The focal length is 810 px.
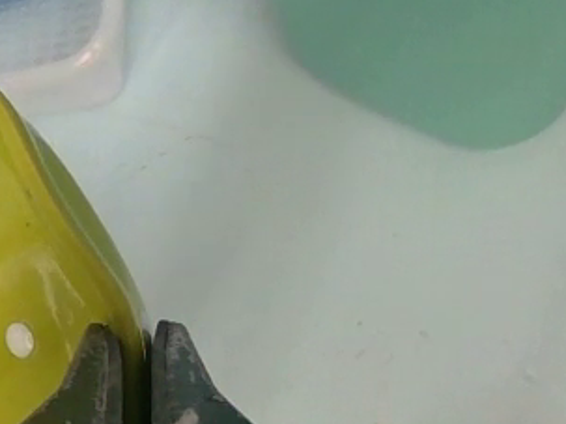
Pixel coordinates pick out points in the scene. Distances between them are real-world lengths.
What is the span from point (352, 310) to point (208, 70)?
189 millimetres

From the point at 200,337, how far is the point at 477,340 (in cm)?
15.5

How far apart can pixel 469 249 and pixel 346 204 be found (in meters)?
0.074

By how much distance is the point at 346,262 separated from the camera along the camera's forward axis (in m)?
0.480

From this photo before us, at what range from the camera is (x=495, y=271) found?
465 millimetres

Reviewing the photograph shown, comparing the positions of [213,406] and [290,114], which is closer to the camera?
[213,406]

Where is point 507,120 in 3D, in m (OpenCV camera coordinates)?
(0.114, -0.047, 0.446)

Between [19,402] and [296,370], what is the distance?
1.039ft

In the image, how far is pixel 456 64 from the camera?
39.4 cm

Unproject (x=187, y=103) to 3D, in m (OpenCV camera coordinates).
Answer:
(-0.065, -0.072, 0.534)

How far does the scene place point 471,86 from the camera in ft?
1.343

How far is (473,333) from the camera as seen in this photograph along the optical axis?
45.5cm

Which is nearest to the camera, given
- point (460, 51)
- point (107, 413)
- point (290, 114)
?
point (107, 413)

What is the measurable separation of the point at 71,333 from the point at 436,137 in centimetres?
37.2

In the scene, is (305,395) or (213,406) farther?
(305,395)

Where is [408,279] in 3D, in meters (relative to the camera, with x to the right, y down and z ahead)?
(0.068, 0.039, 0.471)

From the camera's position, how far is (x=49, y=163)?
14.0cm

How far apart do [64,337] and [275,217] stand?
350 millimetres

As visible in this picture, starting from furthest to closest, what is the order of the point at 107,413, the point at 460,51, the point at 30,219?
the point at 460,51
the point at 30,219
the point at 107,413

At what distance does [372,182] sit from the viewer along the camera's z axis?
1.620ft

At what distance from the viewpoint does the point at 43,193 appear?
0.446 ft

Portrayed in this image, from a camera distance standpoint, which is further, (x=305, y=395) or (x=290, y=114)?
(x=290, y=114)

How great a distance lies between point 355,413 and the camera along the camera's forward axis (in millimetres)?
451
